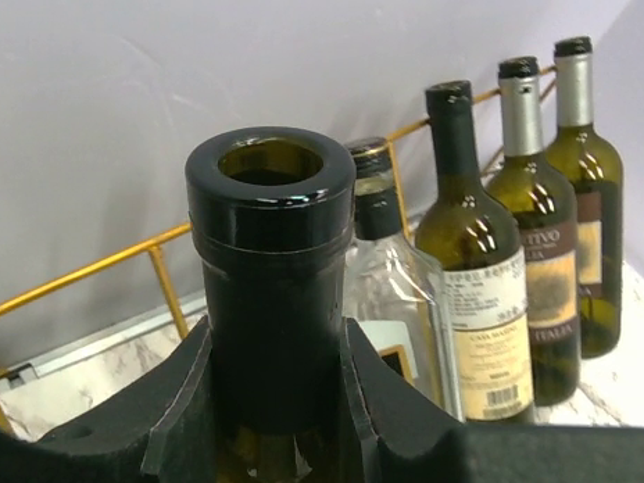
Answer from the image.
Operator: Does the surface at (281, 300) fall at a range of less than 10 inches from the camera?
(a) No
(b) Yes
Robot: b
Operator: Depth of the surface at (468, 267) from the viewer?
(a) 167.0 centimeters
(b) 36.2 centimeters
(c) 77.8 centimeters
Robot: b
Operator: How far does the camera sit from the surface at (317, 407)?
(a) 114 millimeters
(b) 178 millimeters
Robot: a
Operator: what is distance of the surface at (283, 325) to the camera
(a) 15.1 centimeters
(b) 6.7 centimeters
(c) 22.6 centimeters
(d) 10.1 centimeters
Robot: d
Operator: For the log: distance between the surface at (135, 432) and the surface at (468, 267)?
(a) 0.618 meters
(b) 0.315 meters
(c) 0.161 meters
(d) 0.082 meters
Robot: b
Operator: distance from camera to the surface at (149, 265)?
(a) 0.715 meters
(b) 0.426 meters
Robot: b
